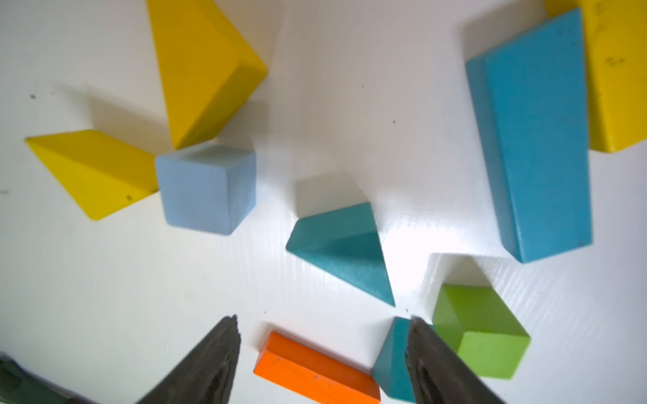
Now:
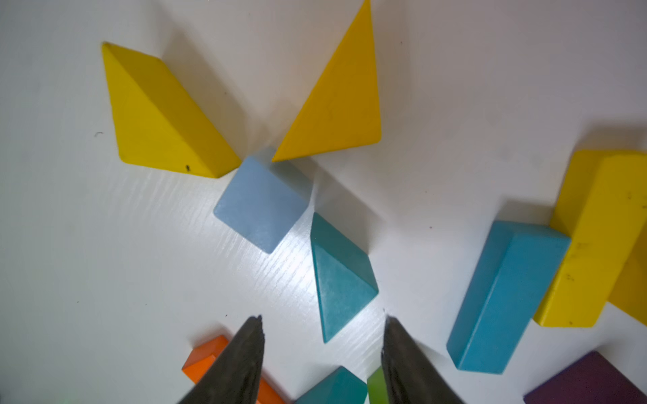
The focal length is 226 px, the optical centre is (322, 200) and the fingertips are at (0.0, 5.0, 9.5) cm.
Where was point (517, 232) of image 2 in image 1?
[489, 54]
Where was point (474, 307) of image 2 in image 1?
[500, 181]
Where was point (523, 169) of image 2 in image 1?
out of view
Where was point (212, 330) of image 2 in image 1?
[262, 329]
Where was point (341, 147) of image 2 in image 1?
[214, 94]
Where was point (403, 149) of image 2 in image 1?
[310, 60]
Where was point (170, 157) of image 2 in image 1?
[114, 196]
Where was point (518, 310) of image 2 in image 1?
[560, 150]
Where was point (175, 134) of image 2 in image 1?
[104, 175]
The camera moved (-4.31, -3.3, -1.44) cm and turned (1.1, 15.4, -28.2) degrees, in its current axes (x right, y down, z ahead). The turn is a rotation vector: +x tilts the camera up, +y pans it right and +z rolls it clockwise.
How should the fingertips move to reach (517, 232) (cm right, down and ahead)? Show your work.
Same point in image 1: (489, 54)
Lens distortion: small, but non-square pixels can throw off triangulation
Depth: about 11.0 cm
Right of the camera: about 9.5 cm
Down from the camera: about 1.4 cm
From the fingertips = (right, down, depth) - fingertips = (9.5, 1.4, 11.0) - (0.0, 5.0, 9.5) = (9.5, -3.6, 1.5) cm
Between the fingers? no
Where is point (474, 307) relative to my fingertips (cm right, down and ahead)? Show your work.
Same point in image 1: (500, 181)
Lens distortion: small
Without the rotation = (500, 181) rotated by (-1.1, -15.4, 28.2) degrees = (408, 248)
Parallax in x = 408 - 474 = -66 px
Pixels from centre = 408 - 322 = 86 px
Depth = (focal length * move right - pixels from centre * move ahead) / parallax = (226 * (-4.31) - 86 * (-1.44)) / (-66) = (-974.06 - (-123.84)) / (-66) = -850.22 / (-66) = 12.9 cm
Right of the camera: about 8.7 cm
Down from the camera: about 5.7 cm
From the fingertips = (right, down, depth) - fingertips = (8.7, 5.7, 12.9) - (0.0, 5.0, 9.5) = (8.7, 0.7, 3.4) cm
Between the fingers? no
